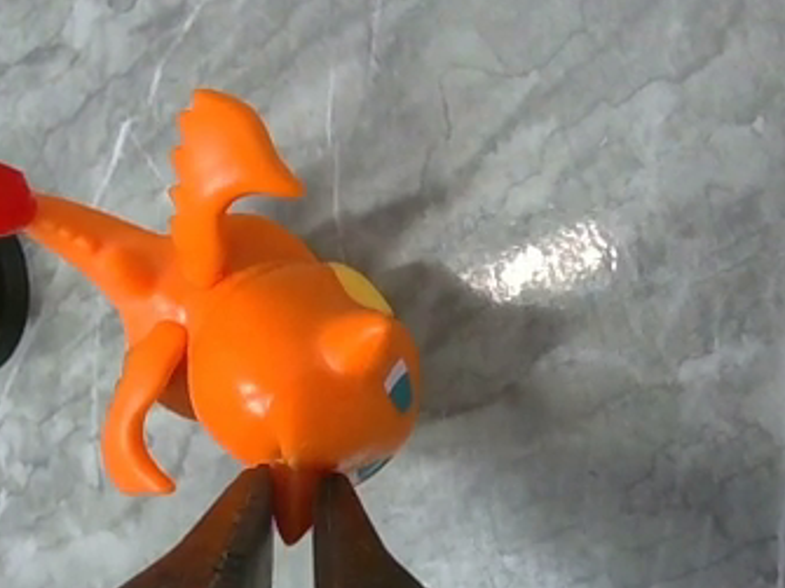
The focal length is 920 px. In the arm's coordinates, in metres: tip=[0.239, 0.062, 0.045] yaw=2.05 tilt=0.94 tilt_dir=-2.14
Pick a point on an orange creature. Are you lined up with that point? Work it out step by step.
Orange creature: pixel (261, 329)
Where the gripper would land, going straight down: (291, 493)
Error right in the image ≈ -0.003 m
Error up in the image ≈ 0.026 m
Image right, in the arm's axes = (cos(yaw), sin(yaw)) = (cos(2.05), sin(2.05)) = (-0.461, 0.887)
Image up, in the arm's axes = (-sin(yaw), cos(yaw)) = (-0.887, -0.461)
Move = error right · image right + error up · image up = -0.003 · (-0.461, 0.887) + 0.026 · (-0.887, -0.461) = (-0.022, -0.015) m
New position = tip + move = (0.239, 0.062) + (-0.022, -0.015) = (0.217, 0.047) m
Length of the move = √((-0.022)² + (-0.015)²) = 0.027 m
Lined up (within 0.02 m)? 0.027 ≥ 0.02, so no
